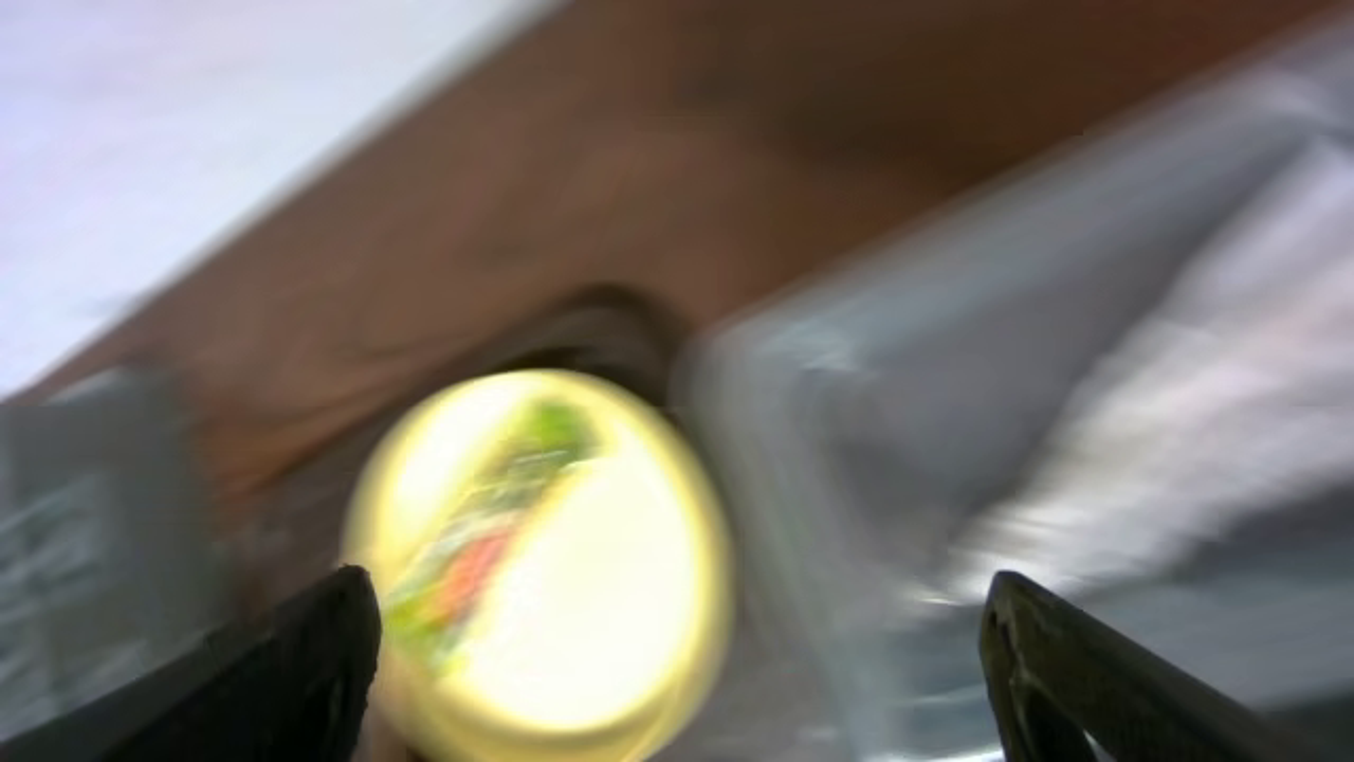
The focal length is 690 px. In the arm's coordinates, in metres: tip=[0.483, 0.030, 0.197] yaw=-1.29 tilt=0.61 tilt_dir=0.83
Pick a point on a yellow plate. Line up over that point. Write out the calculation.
Yellow plate: pixel (580, 680)
Going straight down, the gripper lands at: (842, 501)
Gap right in the image ≈ -0.119 m
Gap up in the image ≈ -0.085 m
Image right, in the arm's axes = (cos(yaw), sin(yaw)) = (cos(-1.29), sin(-1.29)) = (0.277, -0.961)
Image up, in the arm's axes = (-sin(yaw), cos(yaw)) = (0.961, 0.277)
Move = gap right × image right + gap up × image up = -0.119 × (0.277, -0.961) + (-0.085) × (0.961, 0.277) = (-0.115, 0.091) m
Target = tip + move = (0.483, 0.030) + (-0.115, 0.091) = (0.368, 0.121) m
Length of the move = √((-0.115)² + 0.091²) = 0.147 m
Lined up to begin with (within 0.02 m)? 0.147 ≥ 0.02, so no
